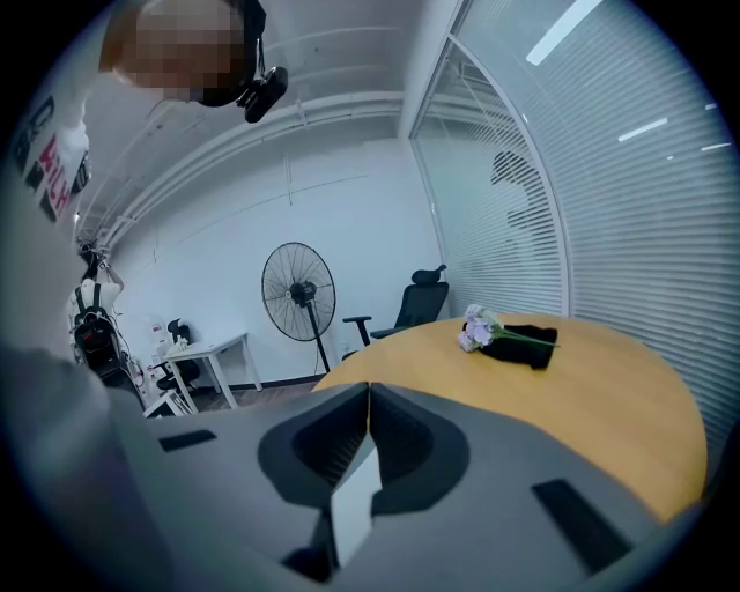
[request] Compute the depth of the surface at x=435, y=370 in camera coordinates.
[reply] 458 mm
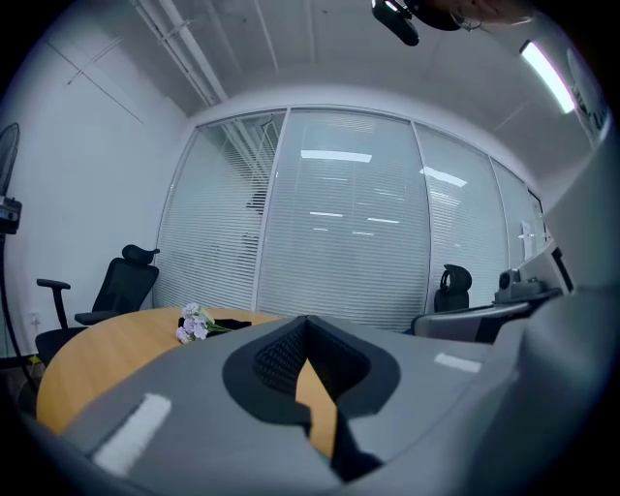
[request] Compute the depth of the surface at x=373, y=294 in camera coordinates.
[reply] 811 mm
